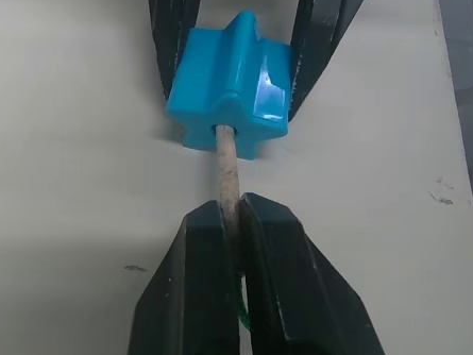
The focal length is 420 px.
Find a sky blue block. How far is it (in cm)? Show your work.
Pixel: (233, 81)
Edges: (178, 70), (289, 93)
Size in pixels = sqrt((289 - 178)**2 + (93 - 70)**2) = 113 px
Real size ~ 3.2 cm
Depth = focal length * real size / size in pixels = 420 * 3.2 / 113 = 11.9 cm
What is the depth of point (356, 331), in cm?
6.1
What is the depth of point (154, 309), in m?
0.07
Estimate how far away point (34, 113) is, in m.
0.13
